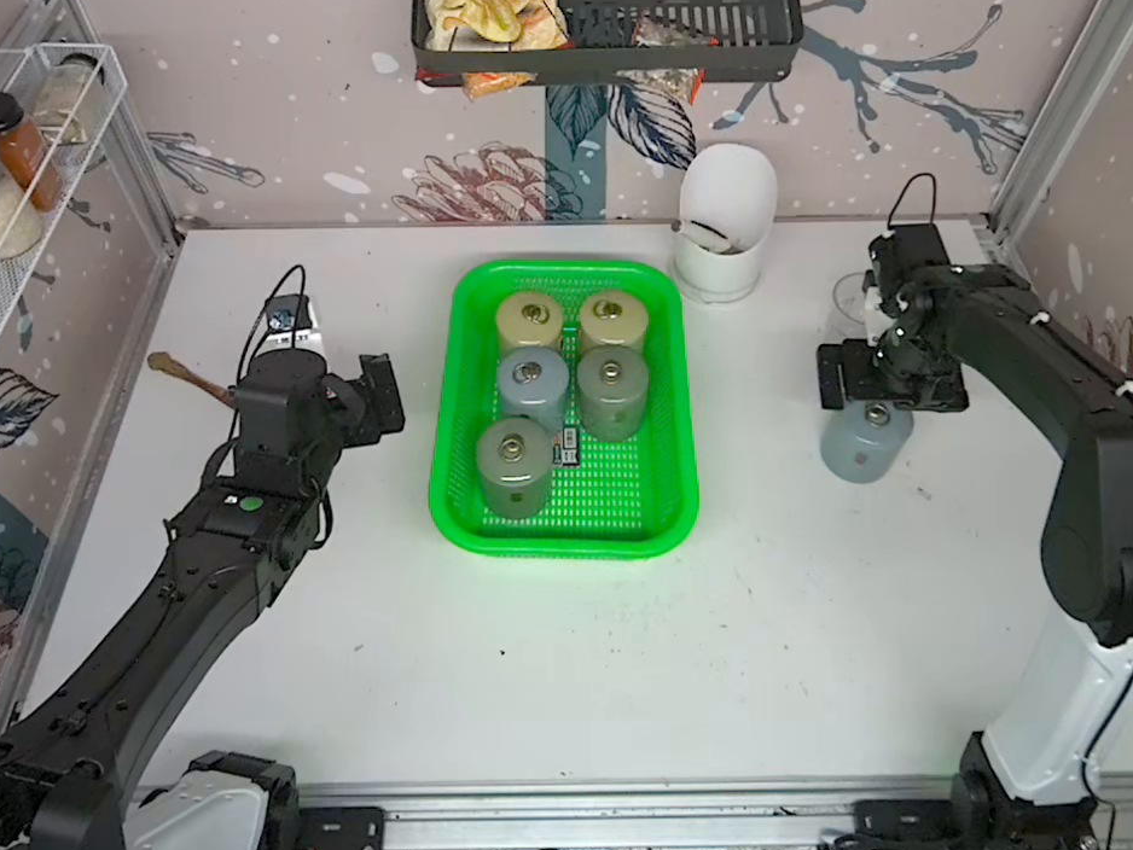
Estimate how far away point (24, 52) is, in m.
0.90
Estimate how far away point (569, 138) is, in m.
1.19
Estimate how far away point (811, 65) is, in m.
1.11
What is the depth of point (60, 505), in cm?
101.0
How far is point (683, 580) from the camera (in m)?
0.91
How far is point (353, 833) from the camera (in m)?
0.75
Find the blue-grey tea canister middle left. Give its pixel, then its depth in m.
(532, 382), 0.951 m
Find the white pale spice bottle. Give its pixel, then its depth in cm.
(67, 89), 87.3 cm
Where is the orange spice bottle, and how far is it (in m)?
(23, 151), 0.765 m
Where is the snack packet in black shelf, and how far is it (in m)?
(685, 82), 0.911 m
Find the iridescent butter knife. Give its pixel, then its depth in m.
(156, 360), 1.082 m
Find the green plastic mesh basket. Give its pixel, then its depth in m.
(464, 402), 0.934 m
